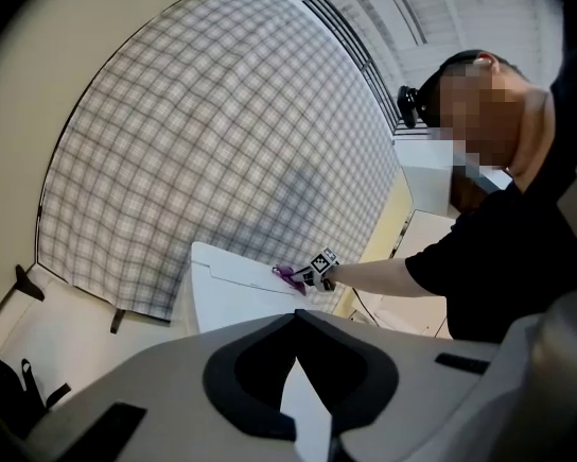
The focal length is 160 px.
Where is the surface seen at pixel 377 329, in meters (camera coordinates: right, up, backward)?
(0.050, -0.056, -0.075)

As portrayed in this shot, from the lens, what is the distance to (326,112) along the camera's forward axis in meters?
0.74

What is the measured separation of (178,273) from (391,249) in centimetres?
219.9

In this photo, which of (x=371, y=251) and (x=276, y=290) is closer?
(x=276, y=290)

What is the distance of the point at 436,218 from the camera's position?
173.3 cm

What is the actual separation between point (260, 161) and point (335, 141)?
485 mm

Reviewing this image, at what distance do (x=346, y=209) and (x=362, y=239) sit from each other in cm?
41.7

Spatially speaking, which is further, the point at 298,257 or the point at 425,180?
the point at 425,180

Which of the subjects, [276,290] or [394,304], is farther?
[394,304]

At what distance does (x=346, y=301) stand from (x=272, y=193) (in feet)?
4.29

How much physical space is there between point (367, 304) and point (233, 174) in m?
1.49

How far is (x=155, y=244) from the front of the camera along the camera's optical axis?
0.52 m

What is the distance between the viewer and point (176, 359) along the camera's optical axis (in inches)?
1.91

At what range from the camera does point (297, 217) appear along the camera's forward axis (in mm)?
839

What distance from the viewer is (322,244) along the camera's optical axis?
1.02 metres

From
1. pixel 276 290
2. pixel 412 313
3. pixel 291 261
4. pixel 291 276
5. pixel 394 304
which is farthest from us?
pixel 394 304

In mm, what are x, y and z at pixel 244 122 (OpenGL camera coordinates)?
(-180, 438, -571)

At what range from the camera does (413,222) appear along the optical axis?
6.383 ft

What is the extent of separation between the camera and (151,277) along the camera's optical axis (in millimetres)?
532

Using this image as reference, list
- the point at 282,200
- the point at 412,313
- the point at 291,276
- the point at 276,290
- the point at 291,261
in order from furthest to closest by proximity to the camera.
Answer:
the point at 412,313 → the point at 291,261 → the point at 282,200 → the point at 291,276 → the point at 276,290

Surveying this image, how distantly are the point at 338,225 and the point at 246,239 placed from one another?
2.115 feet

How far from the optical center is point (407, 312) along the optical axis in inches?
60.40

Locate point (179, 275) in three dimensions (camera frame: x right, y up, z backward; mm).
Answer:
(-453, -183, -585)
